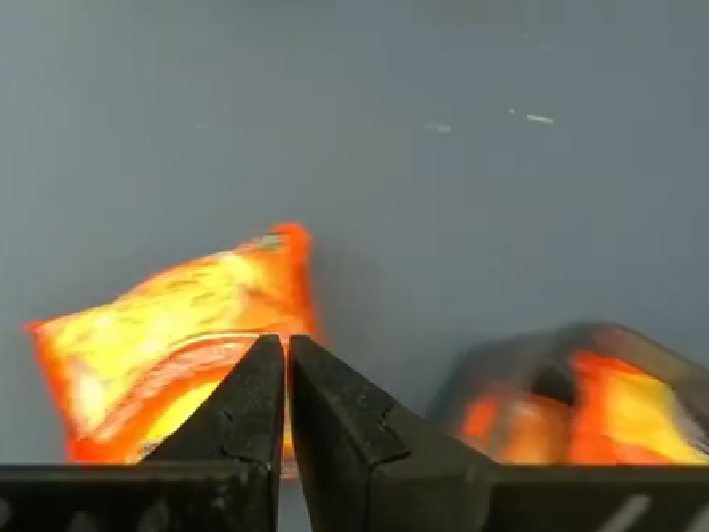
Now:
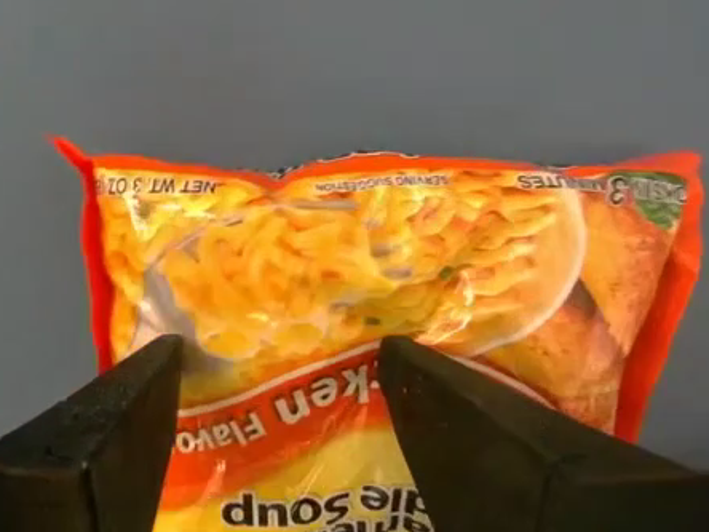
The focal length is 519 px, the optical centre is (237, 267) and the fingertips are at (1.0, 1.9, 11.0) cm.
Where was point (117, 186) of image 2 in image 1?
[54, 328]
